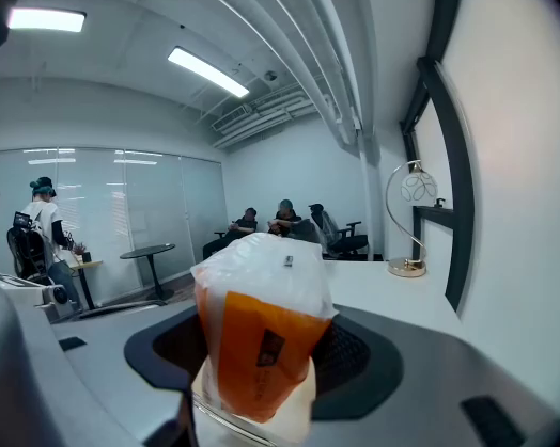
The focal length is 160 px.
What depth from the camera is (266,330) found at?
0.233 feet

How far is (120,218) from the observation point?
1840mm

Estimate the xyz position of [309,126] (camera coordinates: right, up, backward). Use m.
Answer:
(0.593, 1.867, -2.832)

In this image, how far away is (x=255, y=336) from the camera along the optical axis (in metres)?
0.070

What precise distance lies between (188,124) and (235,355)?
4.055 m

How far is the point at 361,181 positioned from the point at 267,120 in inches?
79.66

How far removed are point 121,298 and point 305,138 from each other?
429.4 centimetres

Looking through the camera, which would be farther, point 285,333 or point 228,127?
point 228,127

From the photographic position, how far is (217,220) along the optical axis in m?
3.533

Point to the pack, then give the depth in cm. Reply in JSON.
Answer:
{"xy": [258, 346], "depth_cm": 7.1}

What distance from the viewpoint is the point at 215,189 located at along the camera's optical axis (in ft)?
11.541

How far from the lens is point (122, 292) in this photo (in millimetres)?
1771

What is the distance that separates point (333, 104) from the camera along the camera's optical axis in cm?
225.3

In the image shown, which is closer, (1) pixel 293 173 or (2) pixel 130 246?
(2) pixel 130 246

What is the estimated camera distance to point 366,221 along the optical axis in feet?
8.549

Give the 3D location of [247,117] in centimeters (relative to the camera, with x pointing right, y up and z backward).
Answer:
(-59.9, 206.0, -275.5)

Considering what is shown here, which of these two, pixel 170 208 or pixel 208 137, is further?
pixel 208 137

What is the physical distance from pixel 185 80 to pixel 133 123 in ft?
3.911
